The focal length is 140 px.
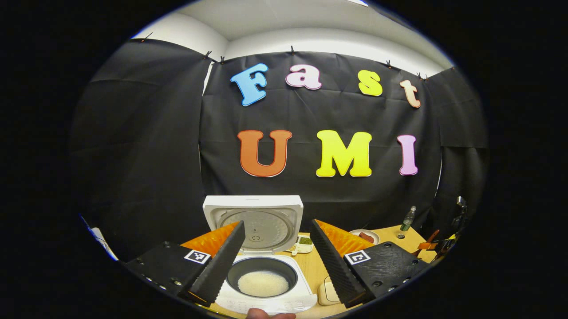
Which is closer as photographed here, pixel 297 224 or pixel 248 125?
pixel 297 224

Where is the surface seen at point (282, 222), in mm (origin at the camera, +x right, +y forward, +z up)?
(-3, 313, -169)

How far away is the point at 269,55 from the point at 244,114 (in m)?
0.555

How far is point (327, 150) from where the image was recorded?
76.7cm

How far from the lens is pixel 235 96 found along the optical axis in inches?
31.22

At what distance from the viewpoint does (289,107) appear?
0.783 meters

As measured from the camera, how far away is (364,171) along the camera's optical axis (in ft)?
2.381

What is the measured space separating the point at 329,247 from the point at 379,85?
1.031 m

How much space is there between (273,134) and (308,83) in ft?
1.395

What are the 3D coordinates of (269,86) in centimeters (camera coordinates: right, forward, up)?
(-9.0, 77.5, 54.0)

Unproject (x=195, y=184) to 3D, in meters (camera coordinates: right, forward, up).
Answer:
(-0.547, 0.754, -0.168)

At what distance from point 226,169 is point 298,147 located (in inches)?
18.05

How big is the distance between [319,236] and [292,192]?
0.692 metres

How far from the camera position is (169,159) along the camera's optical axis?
0.588 metres

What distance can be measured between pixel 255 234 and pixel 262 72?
1.003m

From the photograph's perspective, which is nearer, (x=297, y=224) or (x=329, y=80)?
(x=297, y=224)

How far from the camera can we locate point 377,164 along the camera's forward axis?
70.1 centimetres

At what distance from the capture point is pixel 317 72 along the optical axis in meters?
0.719

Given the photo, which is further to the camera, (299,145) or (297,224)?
(299,145)

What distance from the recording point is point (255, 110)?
0.798 meters

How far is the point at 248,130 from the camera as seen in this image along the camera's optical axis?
31.72 inches
